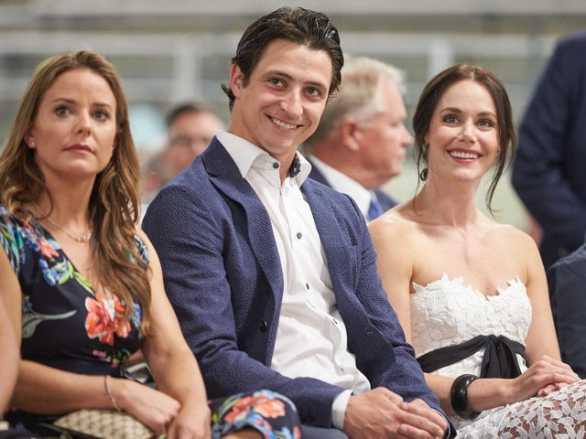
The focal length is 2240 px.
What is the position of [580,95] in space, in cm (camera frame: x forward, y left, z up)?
(870, -111, 48)

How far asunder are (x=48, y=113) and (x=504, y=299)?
1.76 meters

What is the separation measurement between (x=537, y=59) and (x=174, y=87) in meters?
2.99

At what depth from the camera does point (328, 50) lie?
6.11 meters

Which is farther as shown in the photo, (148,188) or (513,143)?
(148,188)

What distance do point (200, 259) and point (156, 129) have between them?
10.9 meters

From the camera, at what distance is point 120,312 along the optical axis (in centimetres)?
531

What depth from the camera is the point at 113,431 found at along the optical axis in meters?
4.86

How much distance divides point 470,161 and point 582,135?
1.80m

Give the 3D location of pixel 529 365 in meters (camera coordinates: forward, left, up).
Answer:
(6.89, -0.73, -0.45)

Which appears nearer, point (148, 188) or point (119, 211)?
point (119, 211)

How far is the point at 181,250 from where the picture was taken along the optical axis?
18.5 feet

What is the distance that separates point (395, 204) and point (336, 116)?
42.4 inches

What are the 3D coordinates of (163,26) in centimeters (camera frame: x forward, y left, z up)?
(1878, 109, 163)

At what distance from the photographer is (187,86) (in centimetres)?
1613

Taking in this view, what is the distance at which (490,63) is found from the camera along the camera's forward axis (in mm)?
14508

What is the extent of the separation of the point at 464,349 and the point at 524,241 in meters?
0.72

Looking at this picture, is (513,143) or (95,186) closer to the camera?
(95,186)

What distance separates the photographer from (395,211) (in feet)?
23.1

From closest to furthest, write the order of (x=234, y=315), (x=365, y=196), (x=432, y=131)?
(x=234, y=315)
(x=432, y=131)
(x=365, y=196)

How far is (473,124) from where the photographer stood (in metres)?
6.94

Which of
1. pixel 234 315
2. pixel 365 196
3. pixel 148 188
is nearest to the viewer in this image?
pixel 234 315

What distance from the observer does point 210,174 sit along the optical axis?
5.94 metres
